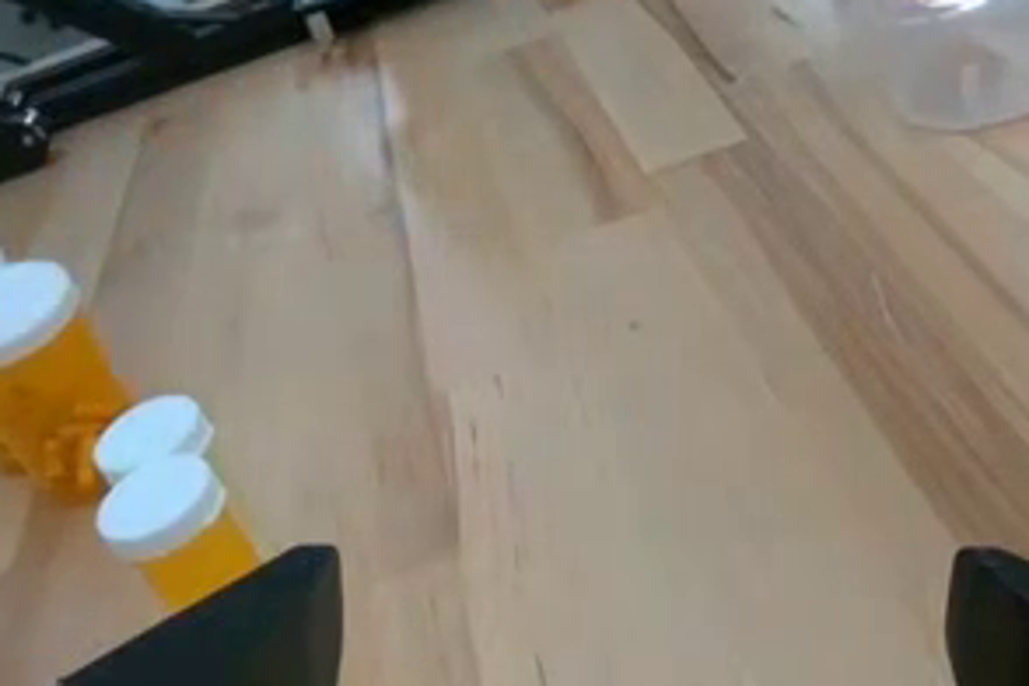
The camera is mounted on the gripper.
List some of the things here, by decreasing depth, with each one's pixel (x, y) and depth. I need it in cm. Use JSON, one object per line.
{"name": "pale yellow bottle", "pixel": [159, 425], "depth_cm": 26.2}
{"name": "pale yellow bottle", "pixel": [173, 519], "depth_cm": 23.9}

